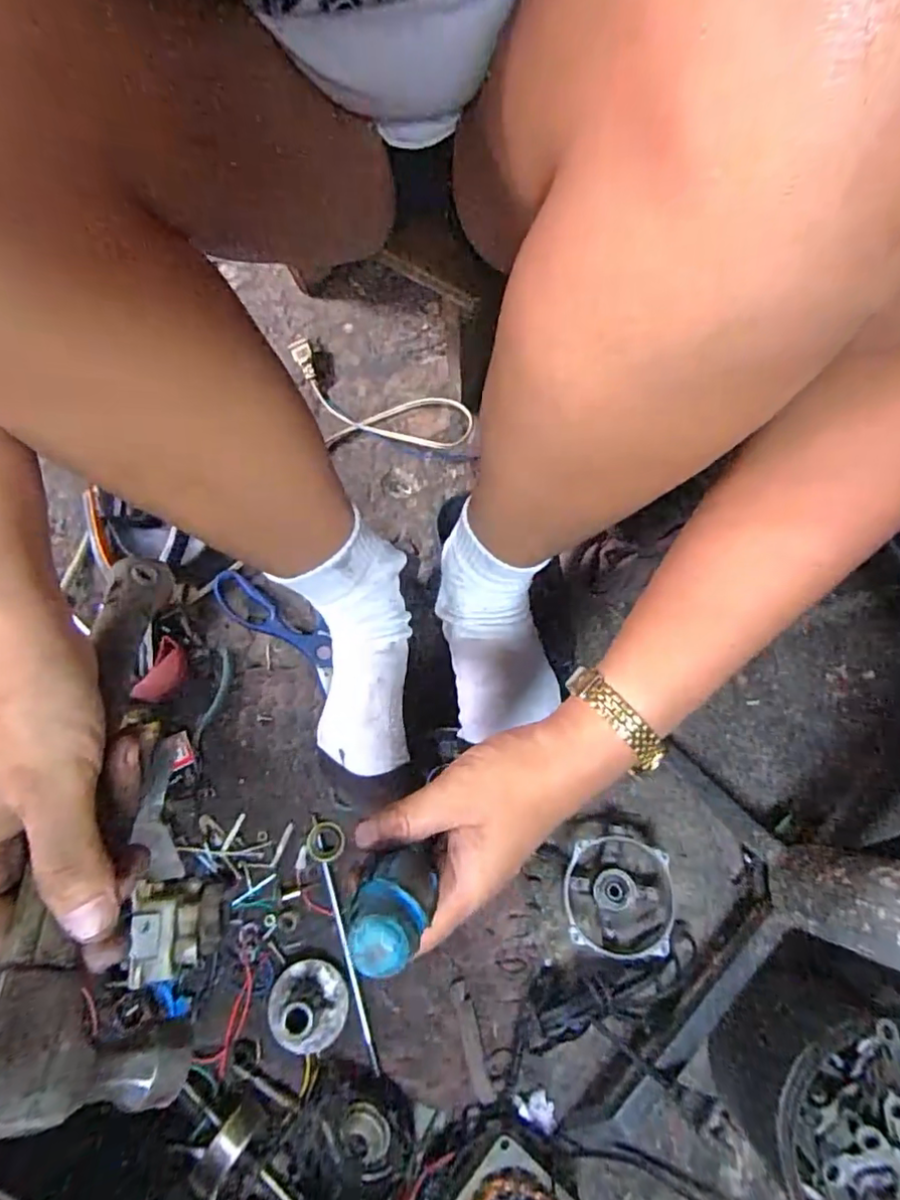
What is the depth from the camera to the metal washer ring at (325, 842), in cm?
48.8
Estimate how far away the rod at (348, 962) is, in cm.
46.2
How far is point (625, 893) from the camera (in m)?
0.442
